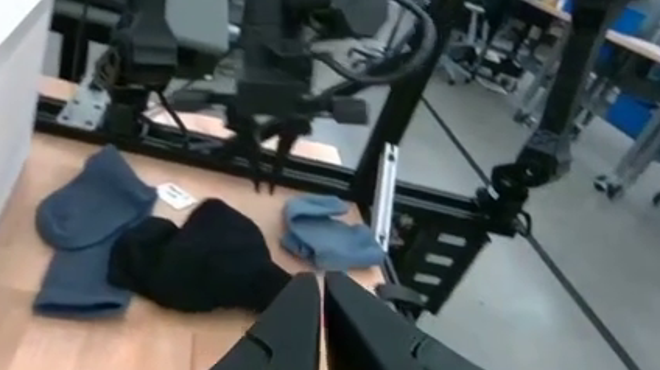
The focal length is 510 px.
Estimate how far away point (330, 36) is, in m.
0.428
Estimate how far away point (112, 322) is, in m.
0.455
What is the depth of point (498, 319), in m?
2.231
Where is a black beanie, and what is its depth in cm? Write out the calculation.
Location: (198, 266)
Endpoints: (111, 255), (270, 255)
Apparent span = 270 − 111 = 159 px
True span ≈ 16.1 cm
Depth = focal length × true span ÷ apparent span = 510 × 16.1 ÷ 159 = 51.6 cm
